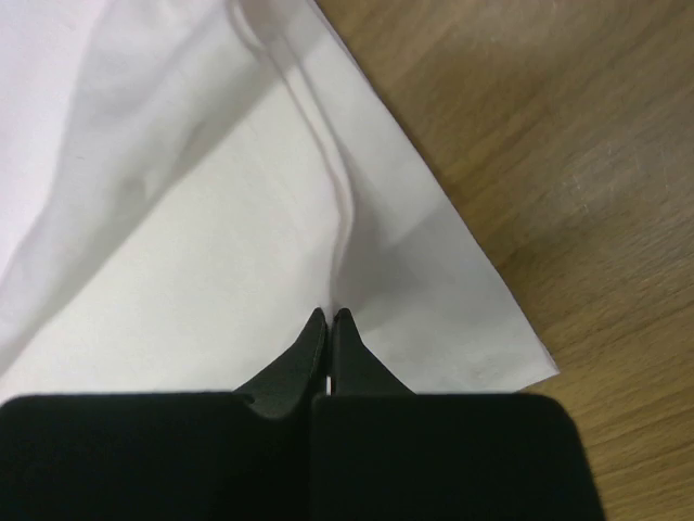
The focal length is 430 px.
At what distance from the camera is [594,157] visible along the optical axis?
124mm

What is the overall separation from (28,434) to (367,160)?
0.123 metres

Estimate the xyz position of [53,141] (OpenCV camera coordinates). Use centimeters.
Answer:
(-12.5, -5.1, 17.8)

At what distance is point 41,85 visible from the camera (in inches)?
6.65

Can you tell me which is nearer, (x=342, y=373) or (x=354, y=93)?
(x=342, y=373)

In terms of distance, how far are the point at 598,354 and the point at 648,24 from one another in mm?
100

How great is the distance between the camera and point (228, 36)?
0.452 feet

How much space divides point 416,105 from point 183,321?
137 millimetres

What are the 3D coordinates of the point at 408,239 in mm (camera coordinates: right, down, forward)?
(20, -8, 149)

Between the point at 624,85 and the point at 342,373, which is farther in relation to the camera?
the point at 624,85

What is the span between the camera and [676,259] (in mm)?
127

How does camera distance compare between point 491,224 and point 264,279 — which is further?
point 264,279

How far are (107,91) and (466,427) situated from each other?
18.0 centimetres

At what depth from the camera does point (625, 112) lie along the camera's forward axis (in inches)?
4.62

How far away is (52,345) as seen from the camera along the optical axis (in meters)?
0.229

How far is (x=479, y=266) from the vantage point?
0.145m

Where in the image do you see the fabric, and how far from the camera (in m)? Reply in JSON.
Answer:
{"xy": [195, 250], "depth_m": 0.177}

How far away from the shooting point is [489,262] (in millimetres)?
143
